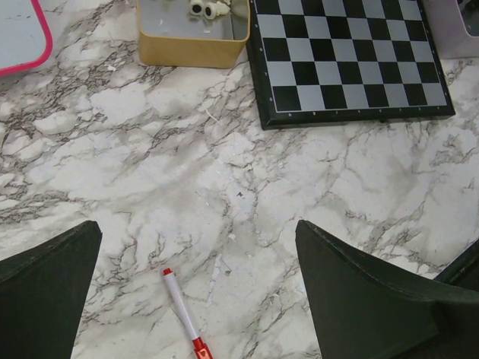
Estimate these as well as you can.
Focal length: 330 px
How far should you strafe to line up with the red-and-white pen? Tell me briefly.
Estimate: 1.2 cm left.
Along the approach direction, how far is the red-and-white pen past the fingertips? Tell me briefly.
1.3 cm more.
